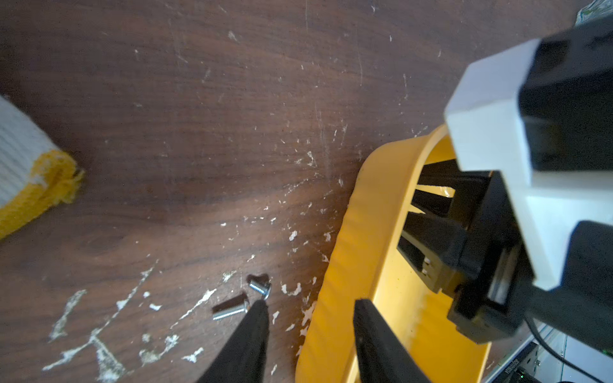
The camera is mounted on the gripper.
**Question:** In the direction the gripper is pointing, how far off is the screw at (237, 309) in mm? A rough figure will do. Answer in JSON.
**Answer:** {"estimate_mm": 35}

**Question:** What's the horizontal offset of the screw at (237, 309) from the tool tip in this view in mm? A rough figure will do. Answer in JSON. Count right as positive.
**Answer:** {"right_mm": -49}

